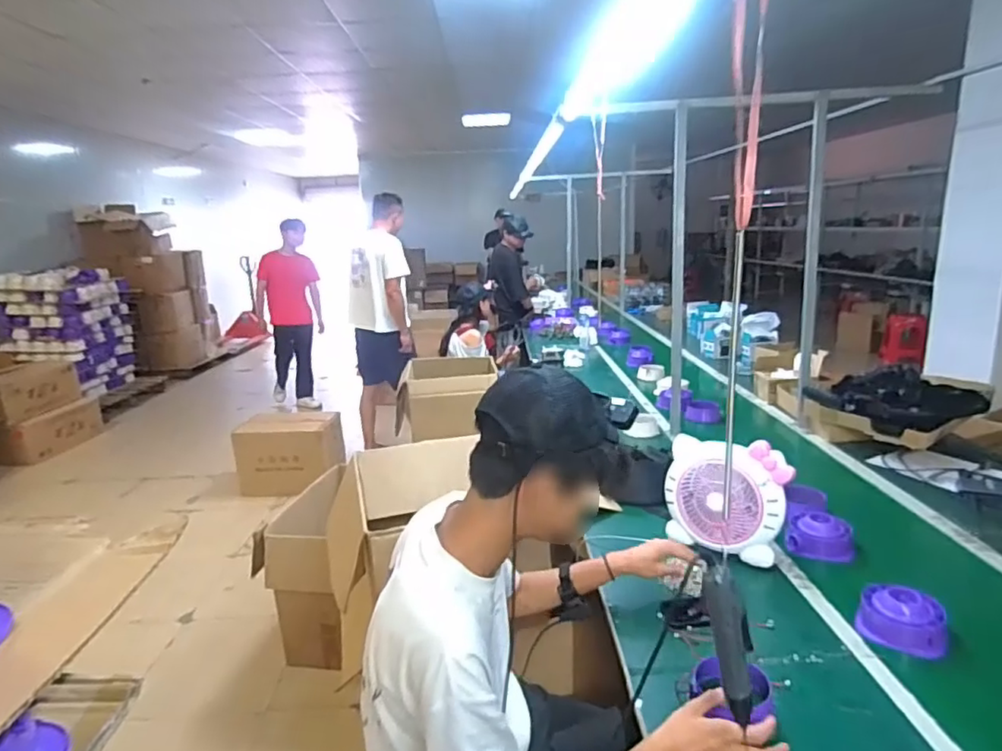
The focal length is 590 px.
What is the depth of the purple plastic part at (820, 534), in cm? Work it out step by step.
Opposite edges: (784, 538), (854, 538)
True size ~ 16.0 cm
Apparent size = 854 - 784 = 70 px
Depth = focal length * true size / apparent size = 590 * 16.0 / 70 = 134.9 cm
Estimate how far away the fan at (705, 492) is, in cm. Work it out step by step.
Opposite edges: (664, 482), (786, 509)
True size ~ 28.7 cm
Apparent size = sqrt((786 - 664)**2 + (509 - 482)**2) = 125 px
Depth = focal length * true size / apparent size = 590 * 28.7 / 125 = 135.5 cm
